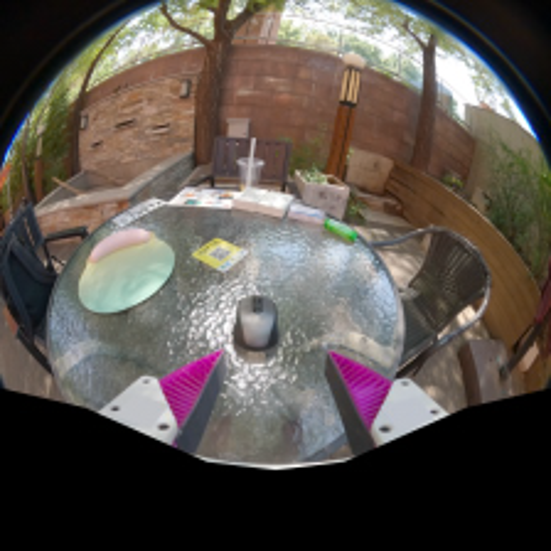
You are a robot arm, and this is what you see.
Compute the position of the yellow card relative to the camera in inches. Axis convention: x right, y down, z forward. (-4.4, -1.6, 16.7)
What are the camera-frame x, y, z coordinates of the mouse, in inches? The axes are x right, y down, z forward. (-1.1, 2.7, 10.7)
